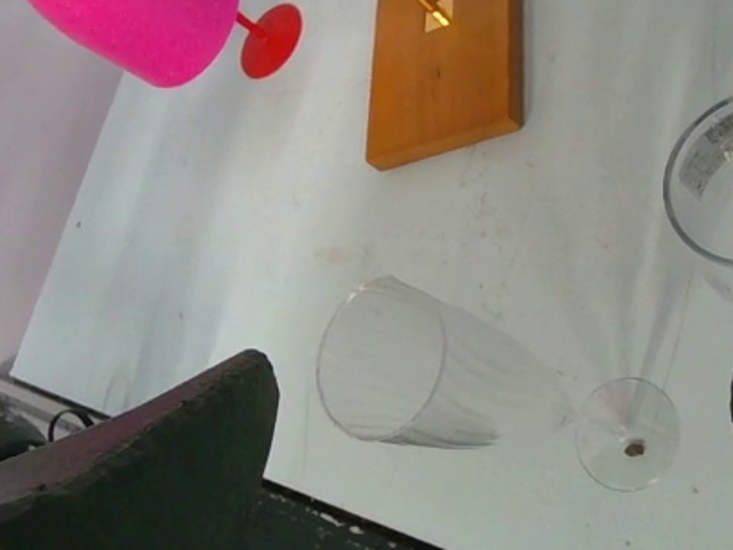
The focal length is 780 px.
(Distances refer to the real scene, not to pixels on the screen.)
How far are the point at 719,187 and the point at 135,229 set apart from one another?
661 mm

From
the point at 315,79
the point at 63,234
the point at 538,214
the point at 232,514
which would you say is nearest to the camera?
the point at 232,514

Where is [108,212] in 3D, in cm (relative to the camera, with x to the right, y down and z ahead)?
(-24.7, -6.1, 81.6)

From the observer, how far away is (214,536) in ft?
0.405

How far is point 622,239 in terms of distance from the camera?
1.414 ft

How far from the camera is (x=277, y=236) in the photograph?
0.634m

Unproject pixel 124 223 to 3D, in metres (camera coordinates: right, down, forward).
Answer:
(-0.225, -0.049, 0.789)

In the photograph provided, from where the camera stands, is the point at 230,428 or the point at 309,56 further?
the point at 309,56

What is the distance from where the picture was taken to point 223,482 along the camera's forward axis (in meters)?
0.128

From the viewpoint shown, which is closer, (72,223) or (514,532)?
(514,532)

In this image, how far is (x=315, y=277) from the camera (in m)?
0.592

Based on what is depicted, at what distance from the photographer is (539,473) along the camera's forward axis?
1.388 ft

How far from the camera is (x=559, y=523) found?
0.406 m

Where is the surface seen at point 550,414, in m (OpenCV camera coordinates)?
(0.105, 0.079, 0.429)

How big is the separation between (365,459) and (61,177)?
0.559 meters

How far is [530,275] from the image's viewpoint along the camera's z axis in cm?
46.5

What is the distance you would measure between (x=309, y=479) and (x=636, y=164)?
0.298 meters

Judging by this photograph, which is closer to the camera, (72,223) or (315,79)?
(315,79)

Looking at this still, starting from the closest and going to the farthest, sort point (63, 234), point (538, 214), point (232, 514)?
point (232, 514), point (538, 214), point (63, 234)

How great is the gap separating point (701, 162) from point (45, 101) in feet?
2.709

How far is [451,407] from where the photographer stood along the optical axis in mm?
245

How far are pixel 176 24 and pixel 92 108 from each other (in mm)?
564

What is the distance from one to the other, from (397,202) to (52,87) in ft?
1.642
